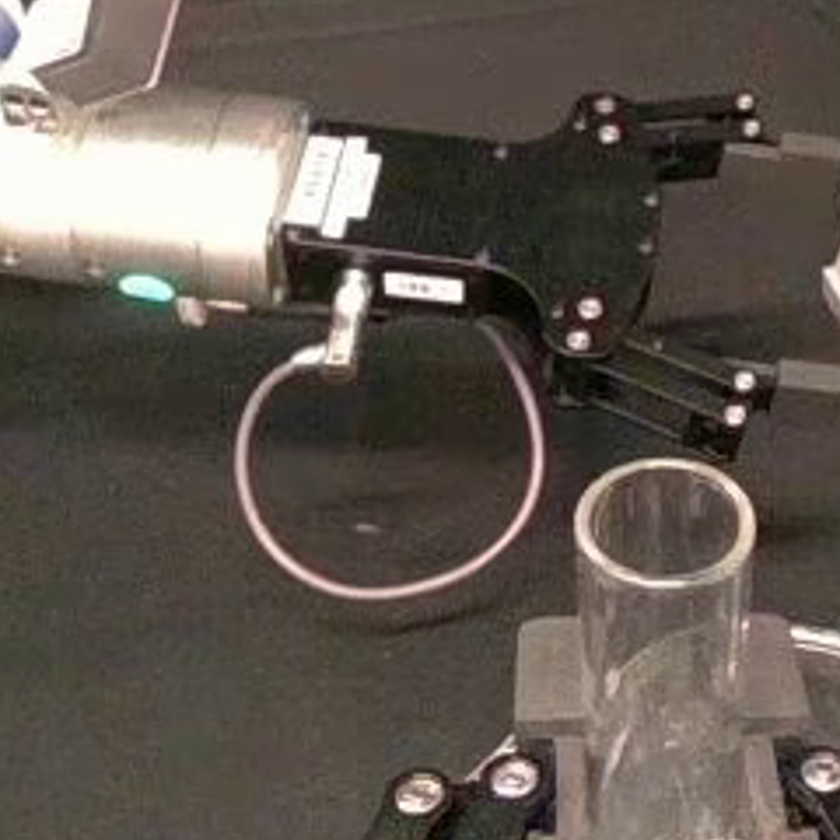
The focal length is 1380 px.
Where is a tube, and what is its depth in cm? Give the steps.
Pixel: (666, 530)
Edge pixels: (586, 700), (740, 700)
Span in the image = 740 - 586 = 154 px
True span: about 1.6 cm
Distance from the camera = focal length * true span / span in the image = 1380 * 1.6 / 154 = 14.3 cm
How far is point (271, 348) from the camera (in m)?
0.501
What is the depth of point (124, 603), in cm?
39.9
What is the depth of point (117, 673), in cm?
37.7
